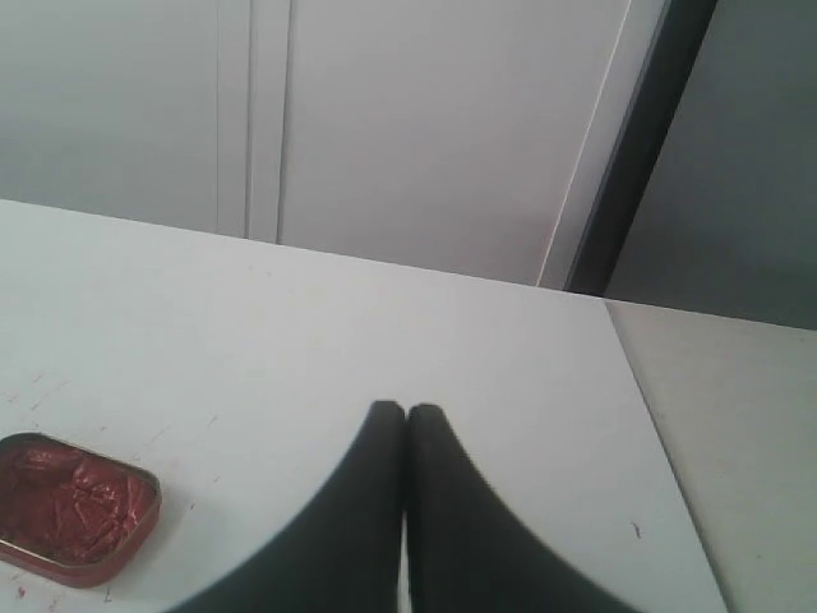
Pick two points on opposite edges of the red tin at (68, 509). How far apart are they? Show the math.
True span ≈ 8.5 cm
Edge pixels: (46, 576), (88, 451)
Apparent span = sqrt((88 - 46)^2 + (576 - 451)^2) = 132 px
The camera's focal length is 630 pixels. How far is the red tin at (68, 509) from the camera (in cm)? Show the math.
Depth = focal length * true span / apparent span = 630 * 8.5 / 132 = 40.6 cm
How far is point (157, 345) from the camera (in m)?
0.607
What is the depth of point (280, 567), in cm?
6.3
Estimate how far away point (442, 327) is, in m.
0.688
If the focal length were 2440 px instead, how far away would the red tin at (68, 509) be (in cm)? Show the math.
Depth = focal length * true span / apparent span = 2440 * 8.5 / 132 = 157.1 cm
